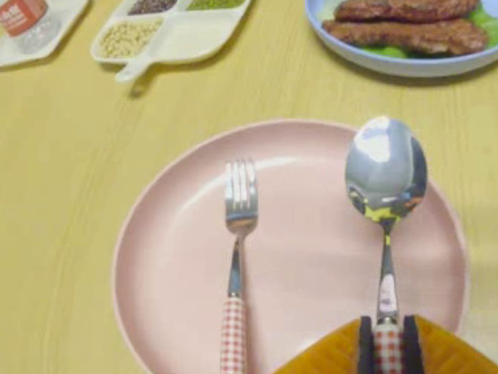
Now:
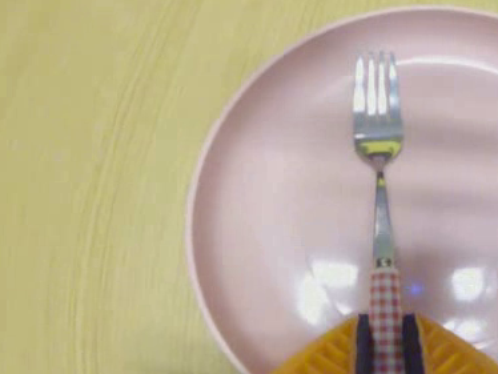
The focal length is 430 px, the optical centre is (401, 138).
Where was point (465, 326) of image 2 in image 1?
hidden
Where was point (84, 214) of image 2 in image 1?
[60, 267]
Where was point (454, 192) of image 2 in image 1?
[298, 255]
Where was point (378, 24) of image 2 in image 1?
[246, 136]
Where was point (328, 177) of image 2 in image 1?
[213, 244]
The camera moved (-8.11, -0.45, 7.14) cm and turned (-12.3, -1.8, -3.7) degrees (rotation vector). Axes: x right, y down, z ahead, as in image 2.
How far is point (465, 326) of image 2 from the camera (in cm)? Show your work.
In image 1: hidden, so can't triangulate
Depth by eye: about 15.9 cm
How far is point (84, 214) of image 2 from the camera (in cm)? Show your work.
In image 1: (60, 267)
Lens distortion: too large to triangulate
Depth by eye: about 17.5 cm
